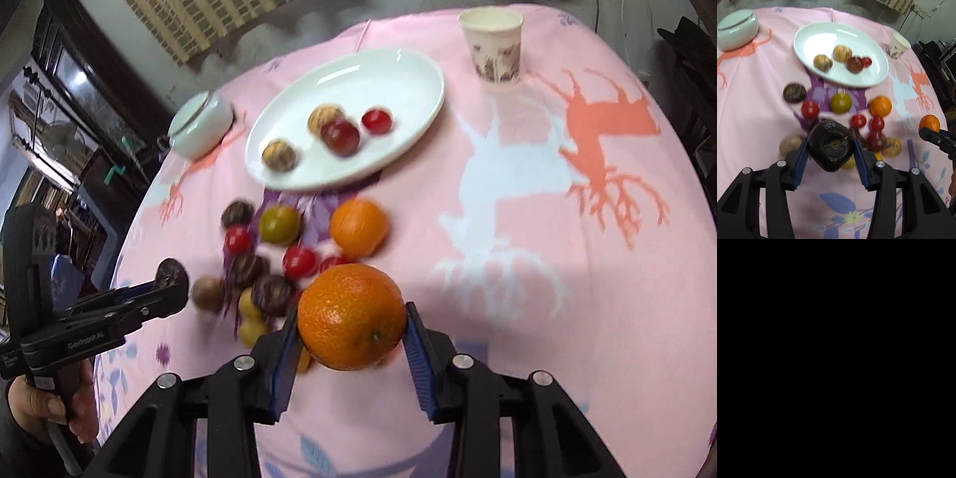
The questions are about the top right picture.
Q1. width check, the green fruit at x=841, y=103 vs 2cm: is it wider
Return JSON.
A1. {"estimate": true}

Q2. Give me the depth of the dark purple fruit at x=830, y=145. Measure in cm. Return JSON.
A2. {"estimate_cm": 10.4}

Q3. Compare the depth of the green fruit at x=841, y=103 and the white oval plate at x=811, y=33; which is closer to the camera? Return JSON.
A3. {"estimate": "green fruit"}

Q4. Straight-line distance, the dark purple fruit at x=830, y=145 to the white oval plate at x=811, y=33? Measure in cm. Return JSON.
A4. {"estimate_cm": 31.0}

